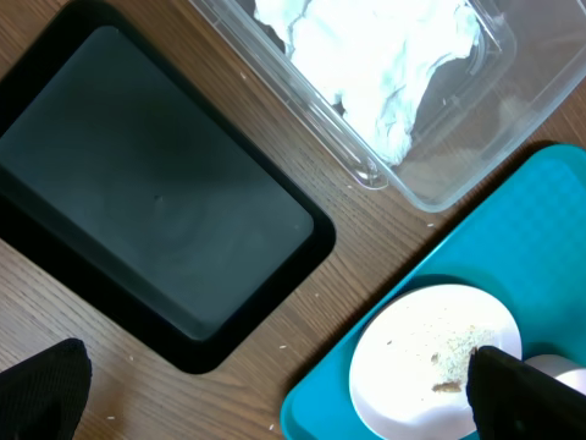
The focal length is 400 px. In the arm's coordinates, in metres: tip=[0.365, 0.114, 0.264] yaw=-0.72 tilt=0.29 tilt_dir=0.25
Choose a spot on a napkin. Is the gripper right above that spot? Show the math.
Napkin: at (377, 50)
Where the gripper would land: (232, 194)
Offset right in the image ≈ 0.123 m
Offset up in the image ≈ 0.122 m
Image right, in the arm's axes = (cos(yaw), sin(yaw)) = (cos(-0.72), sin(-0.72)) = (0.752, -0.659)
Image up, in the arm's axes = (-sin(yaw), cos(yaw)) = (0.659, 0.752)
Move = offset right * image right + offset up * image up = 0.123 * (0.752, -0.659) + 0.122 * (0.659, 0.752) = (0.173, 0.011) m
Goal = tip + move = (0.365, 0.114) + (0.173, 0.011) = (0.538, 0.125) m
Distance to move = sqrt(0.173^2 + 0.011^2) = 0.173 m
Lined up (within 0.02 m)? 0.173 >= 0.02, so no
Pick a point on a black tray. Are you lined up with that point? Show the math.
Black tray: at (134, 208)
Where the gripper would land: (232, 194)
Offset right in the image ≈ -0.085 m
Offset up in the image ≈ -0.012 m
Image right, in the arm's axes = (cos(yaw), sin(yaw)) = (cos(-0.72), sin(-0.72)) = (0.752, -0.659)
Image up, in the arm's axes = (-sin(yaw), cos(yaw)) = (0.659, 0.752)
Move = offset right * image right + offset up * image up = -0.085 * (0.752, -0.659) + (-0.012) * (0.659, 0.752) = (-0.072, 0.047) m
Goal = tip + move = (0.365, 0.114) + (-0.072, 0.047) = (0.293, 0.161) m
Distance to move = sqrt((-0.072)^2 + 0.047^2) = 0.086 m
Lined up (within 0.02 m)? 0.086 >= 0.02, so no
